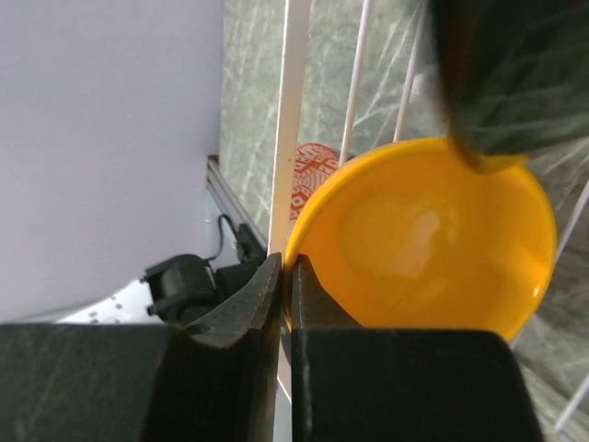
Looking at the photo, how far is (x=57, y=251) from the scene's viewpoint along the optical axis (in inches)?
25.20

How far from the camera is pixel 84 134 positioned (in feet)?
1.835

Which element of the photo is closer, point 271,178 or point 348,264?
point 348,264

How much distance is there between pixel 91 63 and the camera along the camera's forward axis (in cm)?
51.4

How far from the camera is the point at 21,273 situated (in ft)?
2.066

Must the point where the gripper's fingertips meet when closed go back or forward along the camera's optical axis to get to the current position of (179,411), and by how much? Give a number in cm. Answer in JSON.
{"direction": "back", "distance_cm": 10.8}

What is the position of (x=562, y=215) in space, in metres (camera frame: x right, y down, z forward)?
(0.124, -0.002, 0.170)

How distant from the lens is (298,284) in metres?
0.107

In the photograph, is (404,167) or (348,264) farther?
(348,264)

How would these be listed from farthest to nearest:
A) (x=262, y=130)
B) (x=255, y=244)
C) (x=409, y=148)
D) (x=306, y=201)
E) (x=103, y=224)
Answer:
1. (x=103, y=224)
2. (x=255, y=244)
3. (x=262, y=130)
4. (x=306, y=201)
5. (x=409, y=148)

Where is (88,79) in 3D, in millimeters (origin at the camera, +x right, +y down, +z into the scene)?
(-311, -203, 522)

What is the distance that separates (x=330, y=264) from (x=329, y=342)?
0.451 feet

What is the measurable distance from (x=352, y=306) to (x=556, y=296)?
10.2 centimetres

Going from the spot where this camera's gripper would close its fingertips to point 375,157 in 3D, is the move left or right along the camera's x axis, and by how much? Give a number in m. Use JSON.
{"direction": "right", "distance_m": 0.032}

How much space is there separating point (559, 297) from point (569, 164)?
65 millimetres

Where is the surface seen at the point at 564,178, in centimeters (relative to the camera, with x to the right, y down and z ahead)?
(12.2, -1.9, 16.6)

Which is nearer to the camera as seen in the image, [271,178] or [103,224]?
[271,178]

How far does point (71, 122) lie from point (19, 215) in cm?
18.0

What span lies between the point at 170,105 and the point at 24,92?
0.196 m

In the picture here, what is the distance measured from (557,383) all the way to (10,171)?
68.8 cm

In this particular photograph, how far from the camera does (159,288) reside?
16.72 inches

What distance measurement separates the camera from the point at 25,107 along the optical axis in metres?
0.505

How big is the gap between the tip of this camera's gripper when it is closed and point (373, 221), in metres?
0.047

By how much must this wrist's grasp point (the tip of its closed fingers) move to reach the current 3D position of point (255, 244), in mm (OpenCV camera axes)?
(-61, 18, 370)

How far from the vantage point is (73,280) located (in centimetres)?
68.5

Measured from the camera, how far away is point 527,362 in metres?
0.031

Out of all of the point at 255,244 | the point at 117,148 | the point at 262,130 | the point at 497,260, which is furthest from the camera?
the point at 117,148
